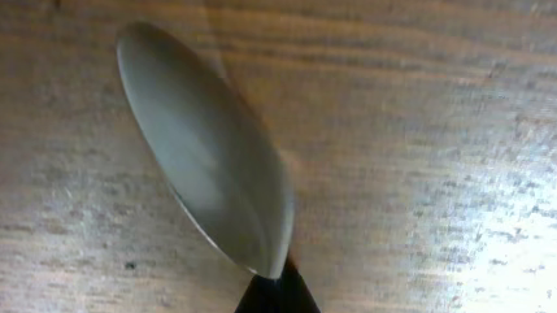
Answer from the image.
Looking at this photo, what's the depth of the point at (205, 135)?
around 0.076 m
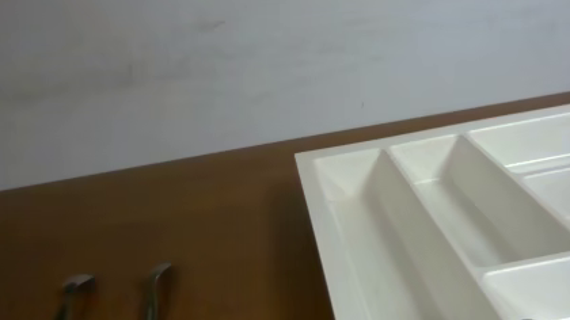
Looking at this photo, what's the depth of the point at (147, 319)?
around 0.342 m
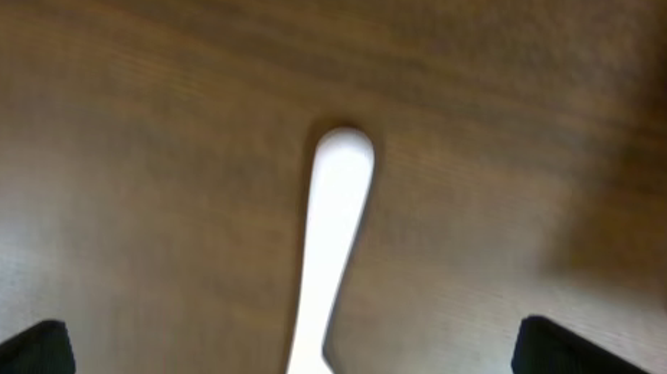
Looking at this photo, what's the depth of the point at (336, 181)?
around 0.179 m
